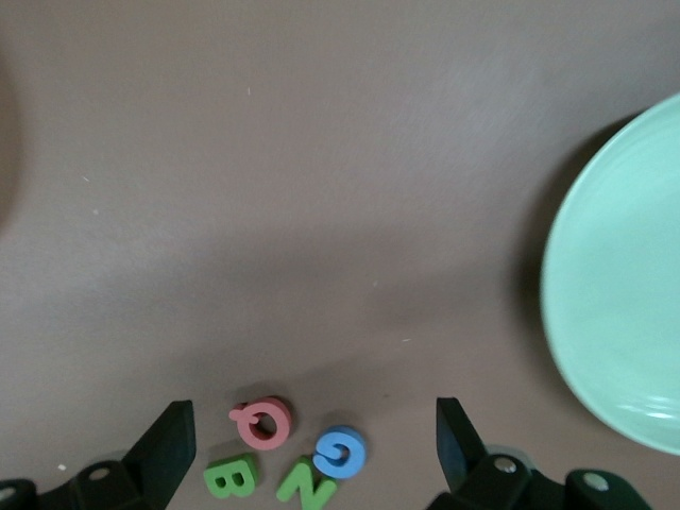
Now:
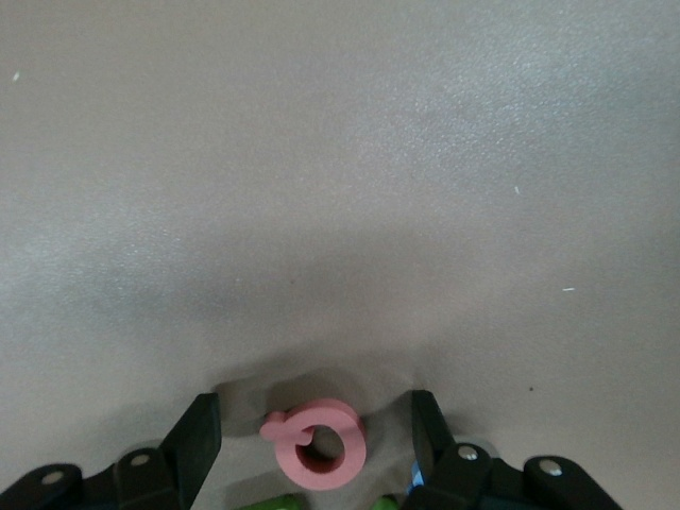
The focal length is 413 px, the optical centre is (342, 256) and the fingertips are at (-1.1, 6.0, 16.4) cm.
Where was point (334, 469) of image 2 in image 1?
[271, 438]
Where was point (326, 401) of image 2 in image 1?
[267, 399]
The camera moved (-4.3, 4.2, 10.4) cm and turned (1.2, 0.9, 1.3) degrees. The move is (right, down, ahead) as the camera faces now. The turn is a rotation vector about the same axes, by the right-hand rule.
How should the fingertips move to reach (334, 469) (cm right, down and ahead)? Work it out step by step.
Match in image 1: (271, 438)
Lens distortion: small
Corrected for the turn = (271, 438) rotated by (-1.2, -0.9, -1.3) degrees = (268, 451)
Disparity in x = 268 - 334 = -66 px
Pixels from centre = 268 - 342 = -74 px
Depth = (focal length × move right - pixels from centre × move ahead) / disparity = (413 × (-4.3) - (-74) × 10.4) / (-66) = (-1775.9 - (-769.6)) / (-66) = -1006.3 / (-66) = 15.2 cm
Right of the camera = (x - centre x) × depth / focal length = (334 - 342) × 15.2 / 413 = -0.3 cm
Down from the camera = (y - centre y) × depth / focal length = (469 - 256) × 15.2 / 413 = 7.8 cm
Offset = (right, down, depth) - fingertips = (-0.3, 7.8, 15.2) - (-1.1, 6.0, 16.4) = (0.8, 1.8, -1.2) cm
Would the fingertips close on that exact spot? no
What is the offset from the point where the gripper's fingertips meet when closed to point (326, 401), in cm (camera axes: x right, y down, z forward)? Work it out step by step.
Match in image 1: (267, 399)
Lens distortion: small
Corrected for the turn = (267, 399) rotated by (-1.2, -0.9, -1.3) degrees = (263, 411)
Disparity in x = 263 - 326 = -63 px
Pixels from centre = 263 - 342 = -79 px
Depth = (focal length × move right - pixels from centre × move ahead) / disparity = (413 × (-4.3) - (-79) × 10.4) / (-63) = (-1775.9 - (-821.6)) / (-63) = -954.3 / (-63) = 15.1 cm
Right of the camera = (x - centre x) × depth / focal length = (326 - 342) × 15.1 / 413 = -0.6 cm
Down from the camera = (y - centre y) × depth / focal length = (401 - 256) × 15.1 / 413 = 5.3 cm
Offset = (right, down, depth) - fingertips = (-0.6, 5.3, 15.1) - (-1.1, 6.0, 16.4) = (0.5, -0.7, -1.3) cm
Would the fingertips close on that exact spot? yes
